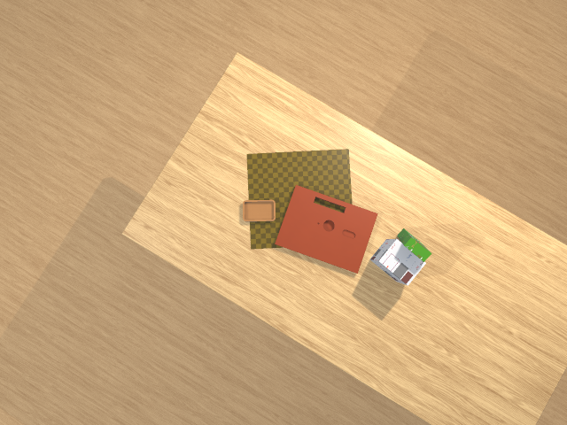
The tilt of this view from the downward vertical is 4°.
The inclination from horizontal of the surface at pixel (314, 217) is 0°.
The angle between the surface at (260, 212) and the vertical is 90°.
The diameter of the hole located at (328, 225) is 3 cm.
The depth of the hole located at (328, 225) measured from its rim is 1 cm.
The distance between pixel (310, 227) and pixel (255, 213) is 14 cm.
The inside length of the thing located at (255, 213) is 7 cm.
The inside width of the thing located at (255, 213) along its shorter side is 4 cm.
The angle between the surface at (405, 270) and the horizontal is 0°.
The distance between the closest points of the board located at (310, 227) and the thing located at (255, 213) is 2 cm.
